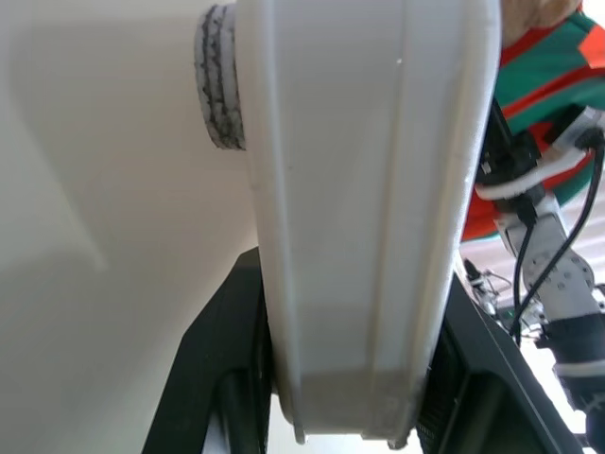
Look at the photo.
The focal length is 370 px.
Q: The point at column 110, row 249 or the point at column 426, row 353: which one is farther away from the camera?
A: the point at column 110, row 249
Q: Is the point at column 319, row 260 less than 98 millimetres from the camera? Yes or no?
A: yes
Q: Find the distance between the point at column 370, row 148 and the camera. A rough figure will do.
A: 54 millimetres
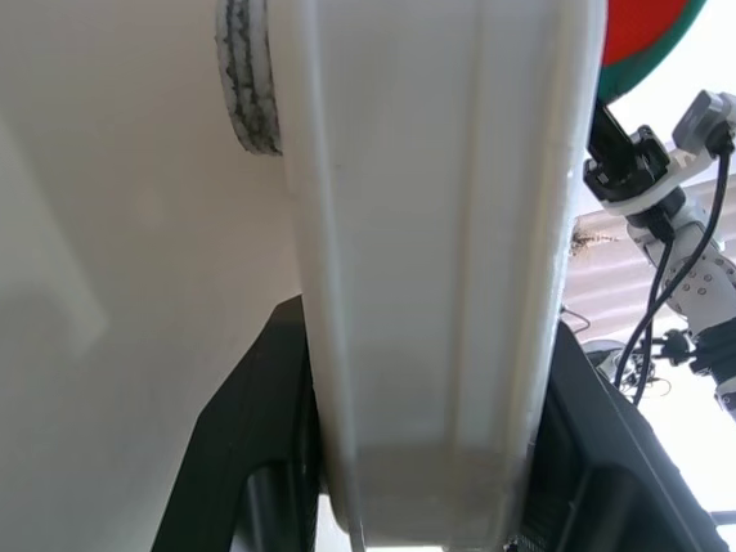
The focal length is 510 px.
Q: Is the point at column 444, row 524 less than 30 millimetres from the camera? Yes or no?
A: no
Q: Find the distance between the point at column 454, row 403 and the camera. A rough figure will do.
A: 58 millimetres
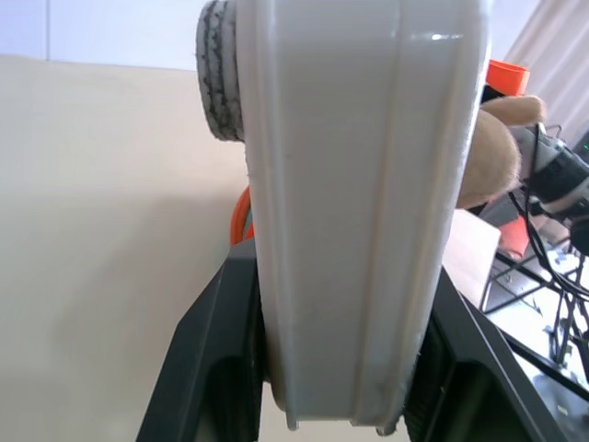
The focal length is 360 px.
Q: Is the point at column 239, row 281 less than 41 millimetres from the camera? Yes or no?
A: no
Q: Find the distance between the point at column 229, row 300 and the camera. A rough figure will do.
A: 65 millimetres
